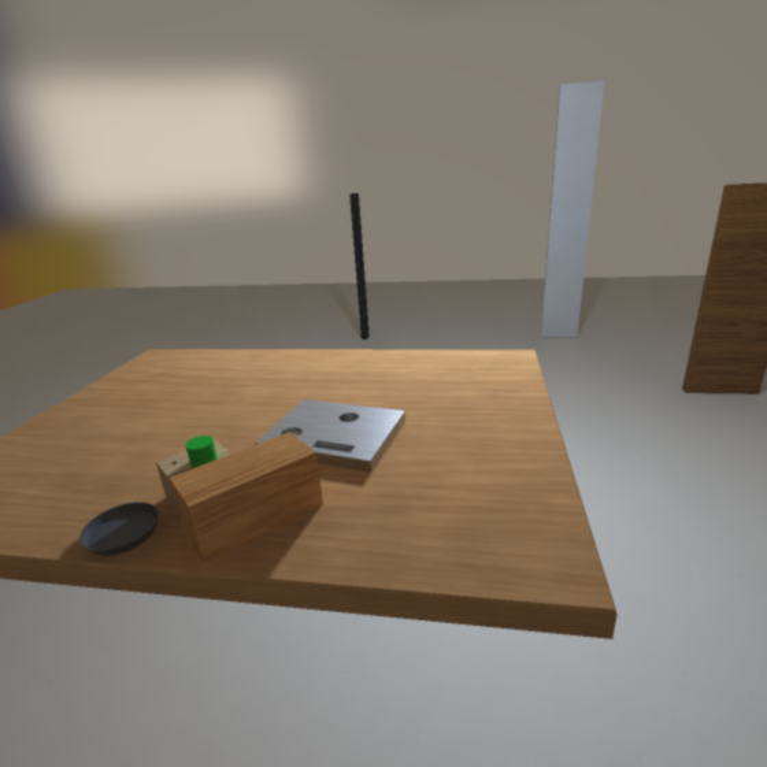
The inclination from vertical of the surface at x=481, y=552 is 90°.
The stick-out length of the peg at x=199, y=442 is 2.1 cm.
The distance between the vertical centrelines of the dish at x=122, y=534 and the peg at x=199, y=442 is 8.4 cm.
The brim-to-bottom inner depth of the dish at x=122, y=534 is 0.8 cm.
